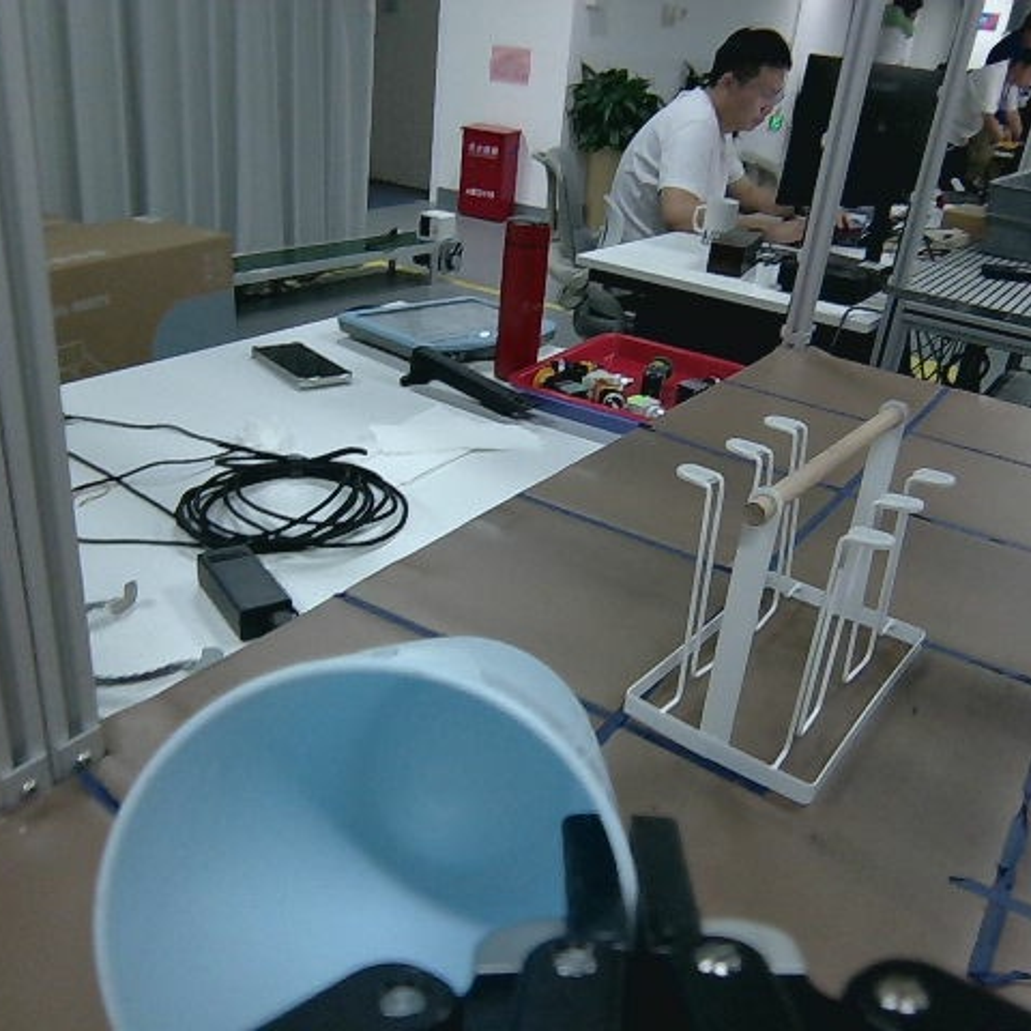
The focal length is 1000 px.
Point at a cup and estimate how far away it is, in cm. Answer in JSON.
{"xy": [716, 215], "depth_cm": 250.4}
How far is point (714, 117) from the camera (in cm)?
265.5
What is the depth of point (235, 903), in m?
0.183
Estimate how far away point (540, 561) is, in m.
0.820
